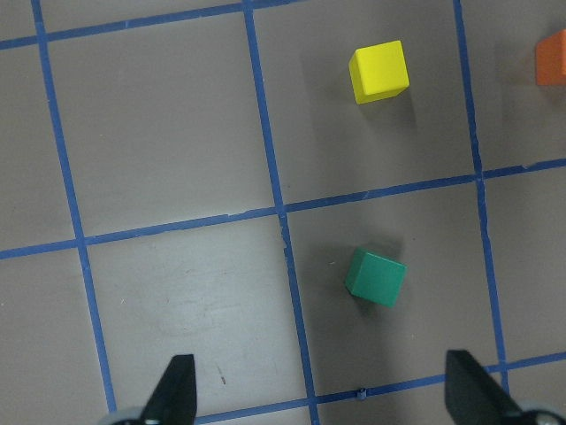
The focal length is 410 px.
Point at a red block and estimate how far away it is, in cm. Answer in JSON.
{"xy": [551, 49], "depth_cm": 45.8}
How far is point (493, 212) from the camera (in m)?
0.494
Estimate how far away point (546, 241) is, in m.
0.499
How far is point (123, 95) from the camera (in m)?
0.472
